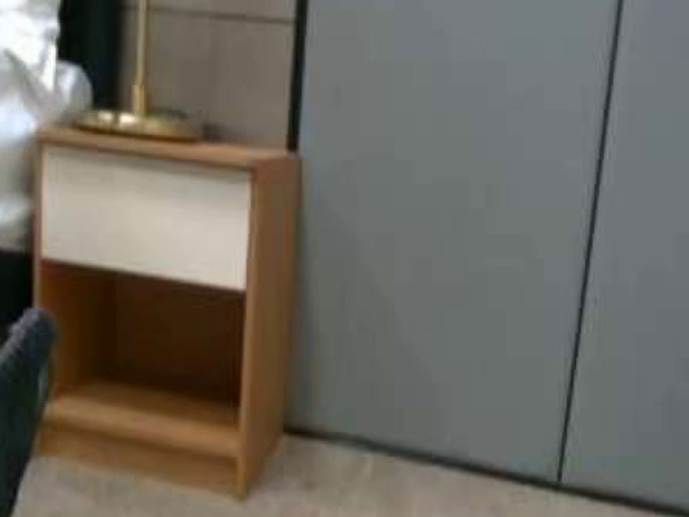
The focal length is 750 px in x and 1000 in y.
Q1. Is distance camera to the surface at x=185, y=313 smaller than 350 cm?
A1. Yes

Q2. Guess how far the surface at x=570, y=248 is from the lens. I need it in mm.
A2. About 1394 mm

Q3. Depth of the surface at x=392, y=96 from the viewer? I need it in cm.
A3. About 142.6 cm

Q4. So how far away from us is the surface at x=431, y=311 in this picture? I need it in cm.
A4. About 145.4 cm

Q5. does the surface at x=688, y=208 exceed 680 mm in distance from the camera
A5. Yes

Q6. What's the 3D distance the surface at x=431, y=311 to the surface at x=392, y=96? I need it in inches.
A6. About 12.1 in

